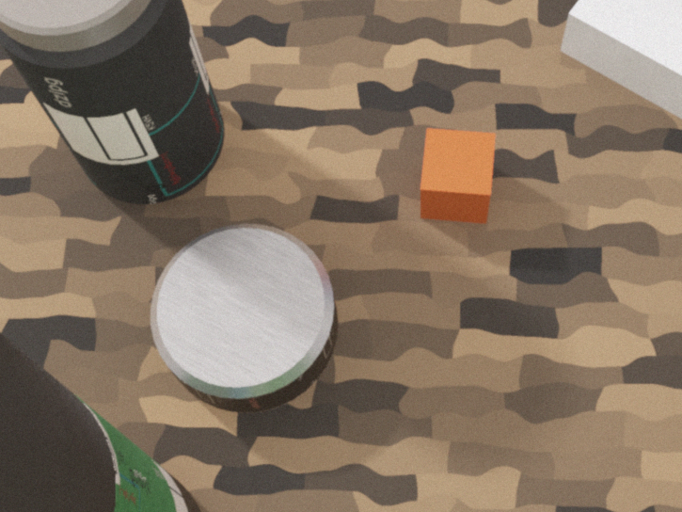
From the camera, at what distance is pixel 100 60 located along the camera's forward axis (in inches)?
16.13

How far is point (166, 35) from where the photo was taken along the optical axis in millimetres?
428

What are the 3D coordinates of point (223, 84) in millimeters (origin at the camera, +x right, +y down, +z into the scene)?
(-63, -92, 557)

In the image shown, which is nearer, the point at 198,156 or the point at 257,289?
the point at 257,289

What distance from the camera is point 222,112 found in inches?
21.68

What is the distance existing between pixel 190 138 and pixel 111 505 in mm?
221

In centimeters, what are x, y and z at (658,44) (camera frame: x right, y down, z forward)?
(15.7, -10.4, 51.0)

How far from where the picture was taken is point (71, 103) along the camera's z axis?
0.44 meters

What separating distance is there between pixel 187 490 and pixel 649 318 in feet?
0.76

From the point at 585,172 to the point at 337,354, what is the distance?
157mm

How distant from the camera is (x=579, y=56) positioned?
54.3cm

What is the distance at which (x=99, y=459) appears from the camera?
30.8cm

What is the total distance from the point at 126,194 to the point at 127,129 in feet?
0.21

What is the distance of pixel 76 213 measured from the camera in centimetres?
53.4

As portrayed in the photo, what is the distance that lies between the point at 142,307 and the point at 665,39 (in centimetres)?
29.1

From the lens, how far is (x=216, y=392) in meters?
0.46

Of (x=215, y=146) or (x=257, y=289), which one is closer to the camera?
(x=257, y=289)

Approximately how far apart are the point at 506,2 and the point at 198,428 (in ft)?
0.92

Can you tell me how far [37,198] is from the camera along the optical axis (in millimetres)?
539

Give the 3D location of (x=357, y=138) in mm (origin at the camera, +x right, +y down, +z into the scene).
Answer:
(9, -61, 539)
